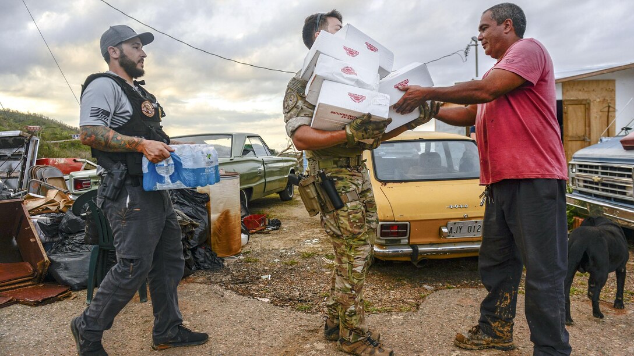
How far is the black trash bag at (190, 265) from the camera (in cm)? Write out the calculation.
Endpoints: (186, 248), (186, 277)
True size ~ 31.0 cm
Size in the image = 277 - 248 = 29 px
Focal length ~ 400 px
Distance = focal length * true size / size in the image = 400 * 31.0 / 29 = 427.6 cm
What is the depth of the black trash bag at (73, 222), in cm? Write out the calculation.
Endpoints: (59, 225), (85, 225)
True size ~ 29.2 cm
Size in the image = 85 - 59 = 26 px
Distance = focal length * true size / size in the image = 400 * 29.2 / 26 = 449.2 cm
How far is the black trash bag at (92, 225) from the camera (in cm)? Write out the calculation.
Endpoints: (90, 210), (90, 244)
True size ~ 29.3 cm
Size in the image = 244 - 210 = 34 px
Distance = focal length * true size / size in the image = 400 * 29.3 / 34 = 344.7 cm
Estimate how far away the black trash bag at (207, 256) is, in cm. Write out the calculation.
Endpoints: (192, 259), (223, 259)
True size ~ 35.1 cm
Size in the image = 223 - 192 = 31 px
Distance = focal length * true size / size in the image = 400 * 35.1 / 31 = 452.9 cm
